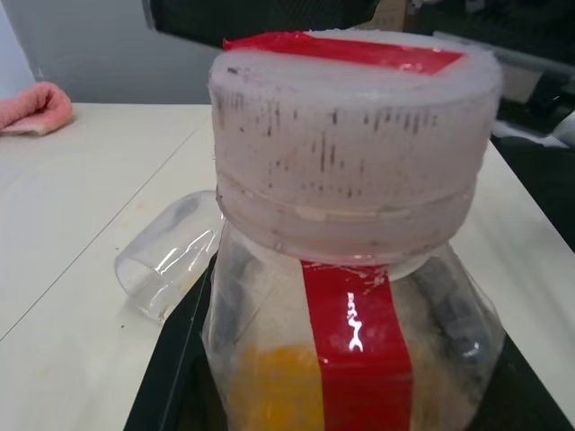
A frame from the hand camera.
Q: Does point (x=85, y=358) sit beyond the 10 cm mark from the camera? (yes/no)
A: Yes.
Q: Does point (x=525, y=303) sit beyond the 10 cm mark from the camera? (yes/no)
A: Yes.
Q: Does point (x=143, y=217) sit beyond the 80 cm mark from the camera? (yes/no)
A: No.
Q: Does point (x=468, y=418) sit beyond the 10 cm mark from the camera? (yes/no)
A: No.
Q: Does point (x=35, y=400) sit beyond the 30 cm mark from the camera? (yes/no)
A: No.
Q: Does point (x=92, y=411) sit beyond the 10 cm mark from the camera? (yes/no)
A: Yes.
